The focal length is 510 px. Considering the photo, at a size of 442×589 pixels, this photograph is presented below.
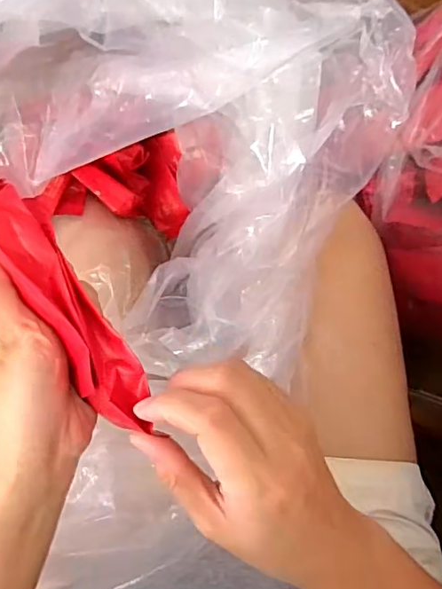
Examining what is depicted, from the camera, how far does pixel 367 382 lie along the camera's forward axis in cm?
44.8

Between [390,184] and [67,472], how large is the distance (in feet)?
1.32

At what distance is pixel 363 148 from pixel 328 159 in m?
0.03

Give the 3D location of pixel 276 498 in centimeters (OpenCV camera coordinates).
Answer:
(2.2, 8.6, 21.5)

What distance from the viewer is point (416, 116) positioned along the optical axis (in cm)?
49.5

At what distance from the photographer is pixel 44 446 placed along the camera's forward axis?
0.24 meters

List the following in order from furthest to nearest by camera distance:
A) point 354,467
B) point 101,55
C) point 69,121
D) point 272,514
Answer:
point 354,467, point 69,121, point 101,55, point 272,514

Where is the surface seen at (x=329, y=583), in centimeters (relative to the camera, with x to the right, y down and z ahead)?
(5.3, 14.5, 25.9)

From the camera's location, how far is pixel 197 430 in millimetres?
212

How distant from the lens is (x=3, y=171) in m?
0.42

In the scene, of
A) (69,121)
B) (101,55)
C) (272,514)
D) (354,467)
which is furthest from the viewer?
(354,467)

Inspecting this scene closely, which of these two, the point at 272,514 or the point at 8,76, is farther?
the point at 8,76

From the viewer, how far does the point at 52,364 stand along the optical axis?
24.7 cm

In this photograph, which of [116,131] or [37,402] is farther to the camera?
[116,131]

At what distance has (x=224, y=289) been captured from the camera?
38.7cm

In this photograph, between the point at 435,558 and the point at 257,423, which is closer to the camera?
the point at 257,423

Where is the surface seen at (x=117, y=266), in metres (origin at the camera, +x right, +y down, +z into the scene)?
(-0.095, -0.025, 0.453)

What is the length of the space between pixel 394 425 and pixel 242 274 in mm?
201

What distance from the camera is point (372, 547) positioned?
0.26 meters

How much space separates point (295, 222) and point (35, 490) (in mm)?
234

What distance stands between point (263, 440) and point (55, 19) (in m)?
0.29

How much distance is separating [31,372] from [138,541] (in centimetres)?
20.5

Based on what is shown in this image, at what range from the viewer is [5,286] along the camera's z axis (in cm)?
24.4
